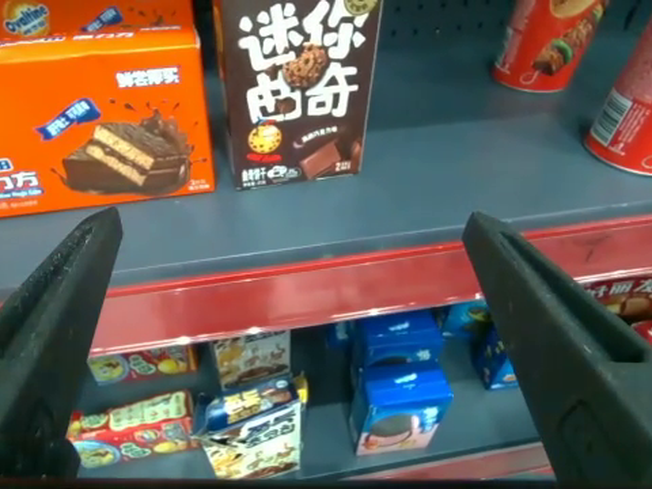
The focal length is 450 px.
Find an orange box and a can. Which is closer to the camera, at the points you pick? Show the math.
Orange box: at (55, 122), depth ≈ 27.1 cm
Can: at (552, 25), depth ≈ 38.6 cm
Comparison: 27.1 < 38.6
Closer to the camera: orange box
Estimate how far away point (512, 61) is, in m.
0.424
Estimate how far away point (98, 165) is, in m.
0.296
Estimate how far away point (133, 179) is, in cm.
30.7
